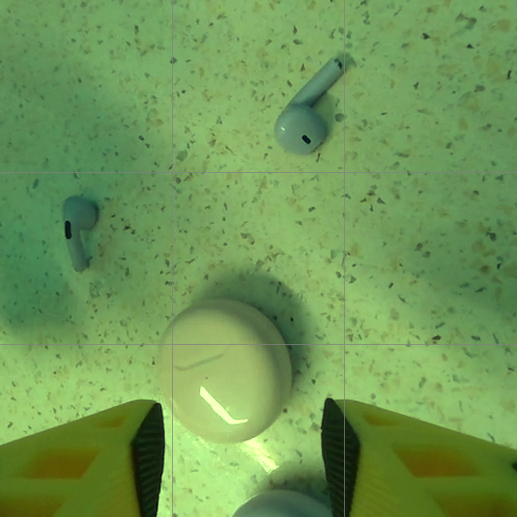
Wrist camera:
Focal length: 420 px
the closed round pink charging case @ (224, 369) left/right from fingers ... 0.5 cm to the left.
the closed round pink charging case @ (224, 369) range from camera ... 13.7 cm.
